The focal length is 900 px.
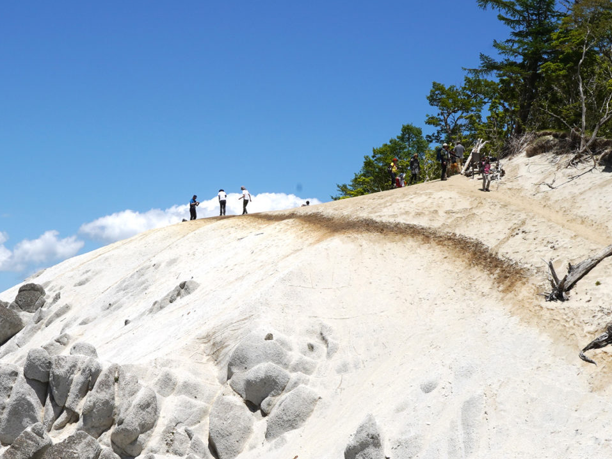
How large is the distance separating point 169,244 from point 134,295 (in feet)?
17.1

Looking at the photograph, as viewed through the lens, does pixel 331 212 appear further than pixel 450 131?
No

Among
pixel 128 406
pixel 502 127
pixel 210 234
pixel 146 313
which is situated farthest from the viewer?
pixel 502 127

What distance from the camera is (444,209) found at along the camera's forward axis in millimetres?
38161

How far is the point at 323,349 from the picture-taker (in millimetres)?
28000

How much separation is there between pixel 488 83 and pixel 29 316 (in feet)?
103

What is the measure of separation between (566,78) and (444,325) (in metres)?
23.9

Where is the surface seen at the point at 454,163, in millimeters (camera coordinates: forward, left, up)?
(48365, -7470, 3284)

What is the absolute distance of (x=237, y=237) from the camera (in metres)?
41.3

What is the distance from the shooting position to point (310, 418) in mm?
25518

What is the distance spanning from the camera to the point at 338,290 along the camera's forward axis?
30.9m

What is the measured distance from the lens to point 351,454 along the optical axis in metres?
22.6

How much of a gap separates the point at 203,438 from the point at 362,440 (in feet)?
16.8

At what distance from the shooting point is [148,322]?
33.9 m

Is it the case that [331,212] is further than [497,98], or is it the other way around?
[497,98]

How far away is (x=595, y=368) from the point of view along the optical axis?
24.3 metres

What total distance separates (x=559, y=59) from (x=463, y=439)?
3086 centimetres

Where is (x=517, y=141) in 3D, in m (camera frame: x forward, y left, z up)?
(46.17, -10.09, 4.15)

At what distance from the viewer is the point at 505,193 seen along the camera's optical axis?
1604 inches

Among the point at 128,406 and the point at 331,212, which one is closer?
the point at 128,406

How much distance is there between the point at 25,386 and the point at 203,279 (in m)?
10.8

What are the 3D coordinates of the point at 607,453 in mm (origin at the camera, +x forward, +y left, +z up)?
(20745, -6599, -5018)

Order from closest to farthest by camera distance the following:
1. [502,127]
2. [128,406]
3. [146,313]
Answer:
[128,406], [146,313], [502,127]
